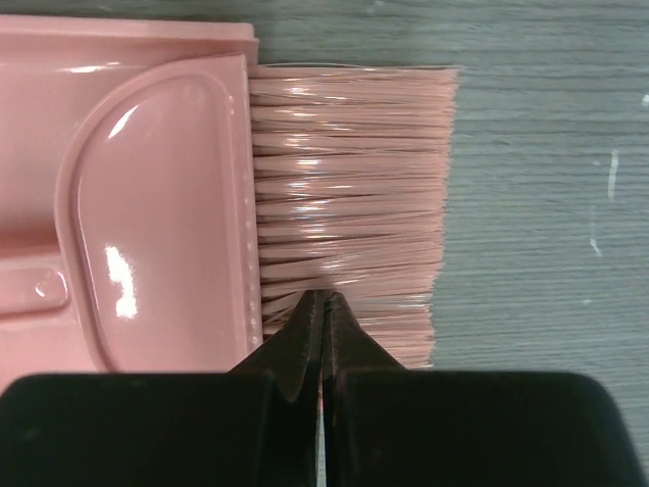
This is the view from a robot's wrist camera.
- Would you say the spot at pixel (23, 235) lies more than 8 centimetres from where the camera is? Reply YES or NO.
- YES
